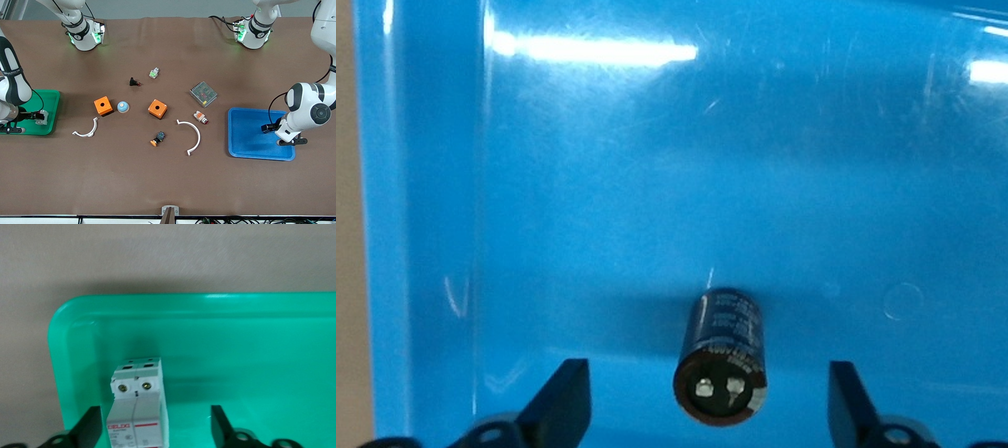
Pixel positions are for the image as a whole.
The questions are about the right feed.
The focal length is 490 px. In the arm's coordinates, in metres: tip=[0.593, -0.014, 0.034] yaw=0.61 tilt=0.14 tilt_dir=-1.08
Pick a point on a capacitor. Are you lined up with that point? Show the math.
Capacitor: at (723, 354)
Where the gripper would land: (708, 395)
Error right in the picture ≈ 0.006 m
Error up in the picture ≈ 0.019 m
Picture right, in the arm's axes = (cos(yaw), sin(yaw)) = (cos(0.61), sin(0.61)) = (0.820, 0.573)
Picture up, in the arm's axes = (-sin(yaw), cos(yaw)) = (-0.573, 0.820)
Move = error right × picture right + error up × picture up = 0.006 × (0.820, 0.573) + 0.019 × (-0.573, 0.820) = (-0.006, 0.019) m
Goal = tip + move = (0.593, -0.014) + (-0.006, 0.019) = (0.587, 0.005) m
Distance to move = √((-0.006)² + 0.019²) = 0.01992 m
Lined up (within 0.02 m)? 0.01992 < 0.02, so yes
